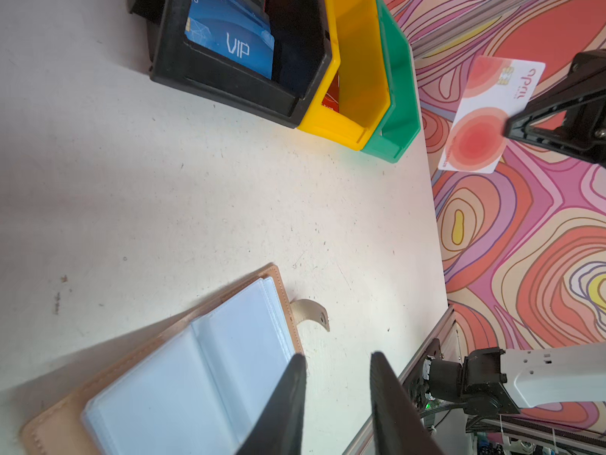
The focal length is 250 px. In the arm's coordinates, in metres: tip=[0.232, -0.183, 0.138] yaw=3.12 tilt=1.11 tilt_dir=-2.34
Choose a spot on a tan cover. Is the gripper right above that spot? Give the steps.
Tan cover: pixel (54, 435)
Spot straight below the gripper: (185, 340)
Gap right in the picture ~ -0.050 m
Gap up in the picture ~ -0.031 m
Picture right, in the arm's axes = (cos(yaw), sin(yaw)) = (cos(3.12), sin(3.12)) = (-1.000, 0.022)
Picture up, in the arm's axes = (-sin(yaw), cos(yaw)) = (-0.022, -1.000)
Move = gap right * picture right + gap up * picture up = -0.050 * (-1.000, 0.022) + (-0.031) * (-0.022, -1.000) = (0.051, 0.030) m
Target = tip + move = (0.232, -0.183) + (0.051, 0.030) = (0.283, -0.153) m
Length of the move = sqrt(0.051**2 + 0.030**2) = 0.059 m
Lined up (within 0.02 m)? 0.059 >= 0.02, so no
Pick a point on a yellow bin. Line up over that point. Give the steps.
Yellow bin: pixel (349, 125)
Spot straight below the gripper: (185, 340)
Gap right in the picture ~ 0.138 m
Gap up in the picture ~ 0.205 m
Picture right, in the arm's axes = (cos(yaw), sin(yaw)) = (cos(3.12), sin(3.12)) = (-1.000, 0.022)
Picture up, in the arm's axes = (-sin(yaw), cos(yaw)) = (-0.022, -1.000)
Move = gap right * picture right + gap up * picture up = 0.138 * (-1.000, 0.022) + 0.205 * (-0.022, -1.000) = (-0.143, -0.202) m
Target = tip + move = (0.232, -0.183) + (-0.143, -0.202) = (0.089, -0.385) m
Length of the move = sqrt((-0.143)**2 + (-0.202)**2) = 0.247 m
Already lined up (within 0.02 m)? 0.247 >= 0.02, so no
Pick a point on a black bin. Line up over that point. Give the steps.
Black bin: pixel (190, 68)
Spot straight below the gripper: (185, 340)
Gap right in the picture ~ -0.031 m
Gap up in the picture ~ 0.153 m
Picture right, in the arm's axes = (cos(yaw), sin(yaw)) = (cos(3.12), sin(3.12)) = (-1.000, 0.022)
Picture up, in the arm's axes = (-sin(yaw), cos(yaw)) = (-0.022, -1.000)
Move = gap right * picture right + gap up * picture up = -0.031 * (-1.000, 0.022) + 0.153 * (-0.022, -1.000) = (0.028, -0.154) m
Target = tip + move = (0.232, -0.183) + (0.028, -0.154) = (0.260, -0.337) m
Length of the move = sqrt(0.028**2 + (-0.154)**2) = 0.157 m
Already lined up (within 0.02 m)? 0.157 >= 0.02, so no
